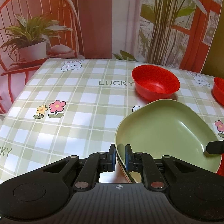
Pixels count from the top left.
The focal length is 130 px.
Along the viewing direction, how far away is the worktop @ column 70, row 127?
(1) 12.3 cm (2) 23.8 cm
2
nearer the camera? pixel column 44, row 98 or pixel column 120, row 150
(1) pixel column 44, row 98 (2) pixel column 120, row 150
2
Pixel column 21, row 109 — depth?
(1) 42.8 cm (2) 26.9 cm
2
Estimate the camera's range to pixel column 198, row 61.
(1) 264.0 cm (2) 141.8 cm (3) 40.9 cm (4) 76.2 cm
3
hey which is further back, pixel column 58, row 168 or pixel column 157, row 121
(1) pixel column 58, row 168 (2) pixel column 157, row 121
2
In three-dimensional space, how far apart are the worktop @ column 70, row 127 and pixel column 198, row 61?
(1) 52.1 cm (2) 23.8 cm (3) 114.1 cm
1
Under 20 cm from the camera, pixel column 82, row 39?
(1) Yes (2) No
2
